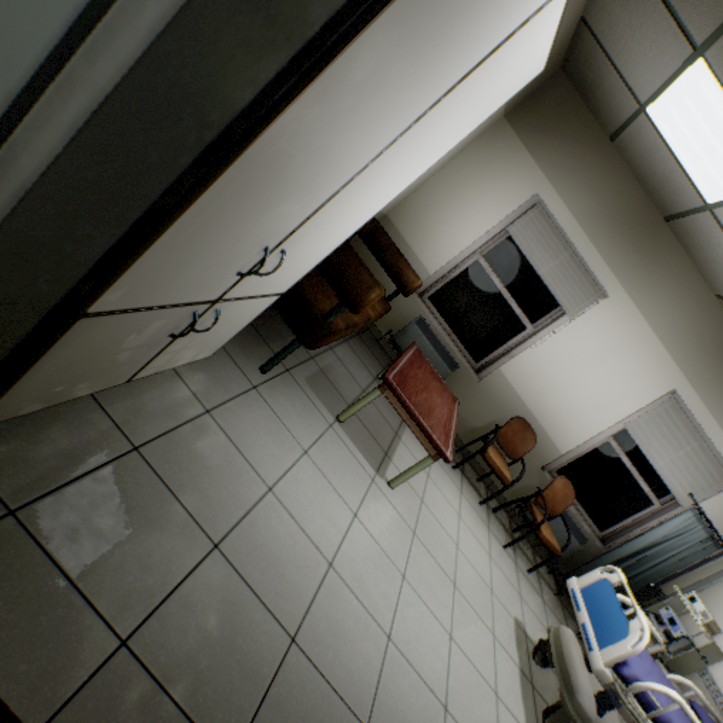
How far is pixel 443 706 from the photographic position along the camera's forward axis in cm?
233

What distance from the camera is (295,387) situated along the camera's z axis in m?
3.21

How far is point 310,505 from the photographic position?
251cm

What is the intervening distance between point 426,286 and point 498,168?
4.90 feet

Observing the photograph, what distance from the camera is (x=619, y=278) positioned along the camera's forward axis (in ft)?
15.9

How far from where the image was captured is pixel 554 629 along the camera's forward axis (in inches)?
137

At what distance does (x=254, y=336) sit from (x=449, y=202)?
308 cm

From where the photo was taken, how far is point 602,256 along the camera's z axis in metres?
4.86

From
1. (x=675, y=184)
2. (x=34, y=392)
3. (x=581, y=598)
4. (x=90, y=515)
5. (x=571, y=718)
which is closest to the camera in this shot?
(x=34, y=392)

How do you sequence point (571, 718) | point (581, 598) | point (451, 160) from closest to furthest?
point (571, 718), point (581, 598), point (451, 160)

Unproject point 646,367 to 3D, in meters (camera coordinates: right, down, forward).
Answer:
(3.26, 0.08, 4.94)

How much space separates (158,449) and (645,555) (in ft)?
17.9

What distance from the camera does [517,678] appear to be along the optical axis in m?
3.16

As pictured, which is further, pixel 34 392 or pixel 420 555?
pixel 420 555

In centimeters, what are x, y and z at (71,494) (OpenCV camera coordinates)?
(-94, 44, 155)

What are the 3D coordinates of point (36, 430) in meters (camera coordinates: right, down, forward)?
(-1.07, 0.23, 1.60)

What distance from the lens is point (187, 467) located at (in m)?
2.00

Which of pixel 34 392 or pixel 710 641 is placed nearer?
pixel 34 392

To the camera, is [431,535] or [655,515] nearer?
[431,535]

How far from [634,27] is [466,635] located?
4.40m

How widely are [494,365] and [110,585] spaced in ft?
15.1

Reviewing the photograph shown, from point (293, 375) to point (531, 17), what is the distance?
2.48 metres

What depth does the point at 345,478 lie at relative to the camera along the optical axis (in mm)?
2983
